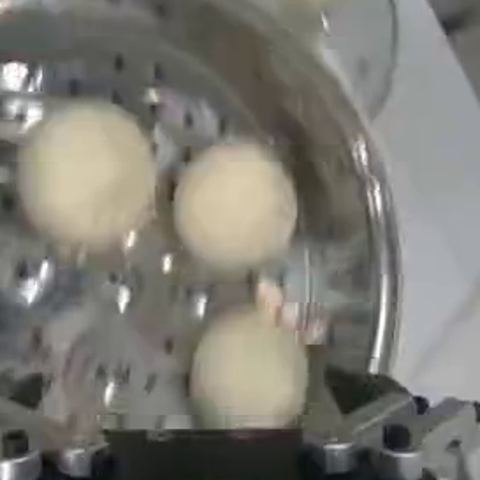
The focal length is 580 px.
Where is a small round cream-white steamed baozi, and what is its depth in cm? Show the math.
Location: (87, 159)
Edge pixels: (55, 113), (118, 239)
Size in the image = √((118 − 55)² + (239 − 113)²) = 141 px
Physical size ≈ 7.0 cm
Distance from the camera = focal length × physical size / size in the image = 580 × 7.0 / 141 = 28.8 cm
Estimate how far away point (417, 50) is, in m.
0.666
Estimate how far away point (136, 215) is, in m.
0.293
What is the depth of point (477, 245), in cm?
68.5
